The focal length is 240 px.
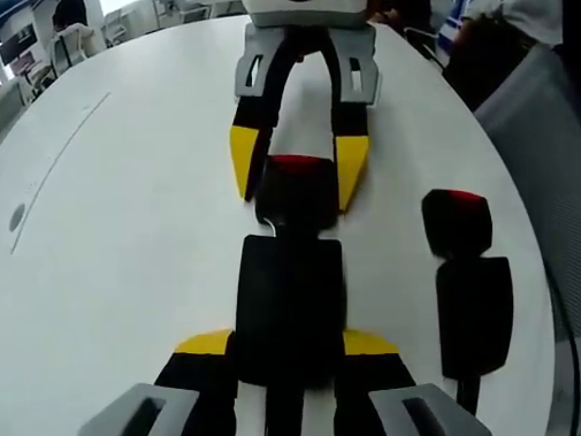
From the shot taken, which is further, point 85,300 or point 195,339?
point 85,300

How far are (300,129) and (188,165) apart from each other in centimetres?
10.5

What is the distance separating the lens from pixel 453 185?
181 millimetres

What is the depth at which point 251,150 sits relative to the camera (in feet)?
0.498

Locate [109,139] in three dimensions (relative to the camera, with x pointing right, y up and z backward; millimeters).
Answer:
(-209, 91, -216)

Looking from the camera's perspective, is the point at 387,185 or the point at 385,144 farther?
the point at 385,144

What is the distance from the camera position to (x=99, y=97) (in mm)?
286

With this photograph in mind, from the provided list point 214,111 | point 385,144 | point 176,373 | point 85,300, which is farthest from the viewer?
point 214,111

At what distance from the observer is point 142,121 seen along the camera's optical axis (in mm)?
228

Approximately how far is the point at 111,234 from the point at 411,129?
0.962 feet

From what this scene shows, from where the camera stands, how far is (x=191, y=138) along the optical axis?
0.207 m

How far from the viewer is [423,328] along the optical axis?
0.404 feet

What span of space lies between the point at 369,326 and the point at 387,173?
120 millimetres

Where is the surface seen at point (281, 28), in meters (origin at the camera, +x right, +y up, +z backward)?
(-0.005, 0.135, -0.135)

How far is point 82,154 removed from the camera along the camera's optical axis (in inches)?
8.12

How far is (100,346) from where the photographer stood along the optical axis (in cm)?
11.0

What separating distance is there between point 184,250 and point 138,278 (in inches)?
1.56

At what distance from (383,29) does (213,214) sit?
63.4 centimetres

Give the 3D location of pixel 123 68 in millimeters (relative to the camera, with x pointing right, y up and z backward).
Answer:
(-344, 312, -347)

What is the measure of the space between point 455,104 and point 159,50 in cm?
56.9

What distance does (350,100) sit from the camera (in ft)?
0.451

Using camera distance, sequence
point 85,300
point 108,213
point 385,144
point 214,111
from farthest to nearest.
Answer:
point 214,111 > point 385,144 > point 108,213 > point 85,300

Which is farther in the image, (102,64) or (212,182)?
(102,64)
